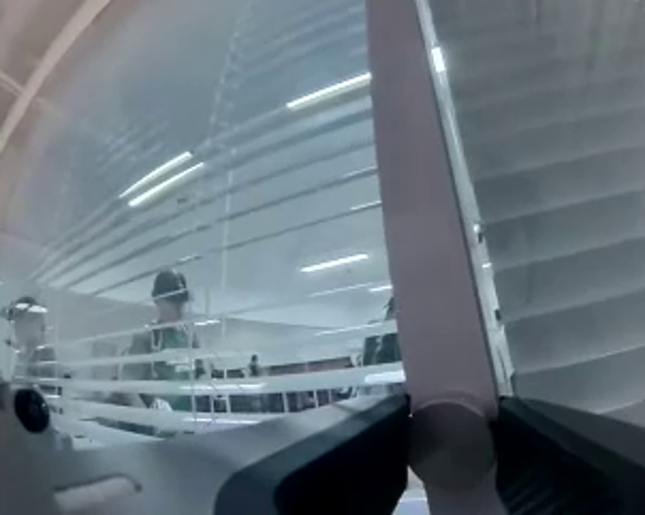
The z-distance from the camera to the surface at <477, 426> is 89 millimeters.
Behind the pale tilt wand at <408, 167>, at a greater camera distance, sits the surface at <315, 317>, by 58 millimeters.
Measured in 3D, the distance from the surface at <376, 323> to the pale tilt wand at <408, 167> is 81 millimeters.
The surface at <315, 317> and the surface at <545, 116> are 171 millimeters apart.
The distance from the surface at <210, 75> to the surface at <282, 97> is 129 millimeters.
